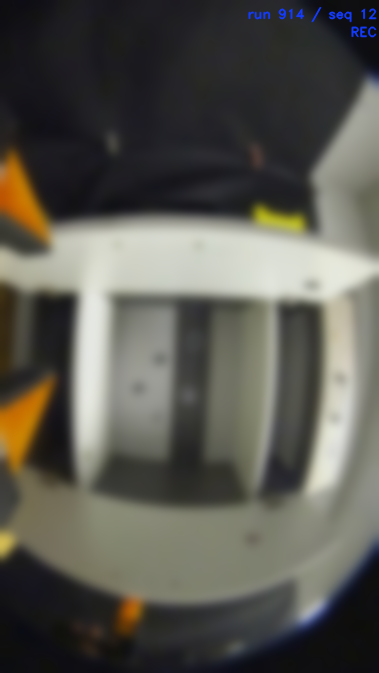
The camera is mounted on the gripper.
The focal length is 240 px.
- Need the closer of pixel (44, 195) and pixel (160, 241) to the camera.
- Pixel (160, 241)
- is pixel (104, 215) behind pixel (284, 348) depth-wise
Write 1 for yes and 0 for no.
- 1
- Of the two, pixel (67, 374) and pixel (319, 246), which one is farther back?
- Pixel (67, 374)
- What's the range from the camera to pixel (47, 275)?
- 331 millimetres
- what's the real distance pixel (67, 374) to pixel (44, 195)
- 960 millimetres
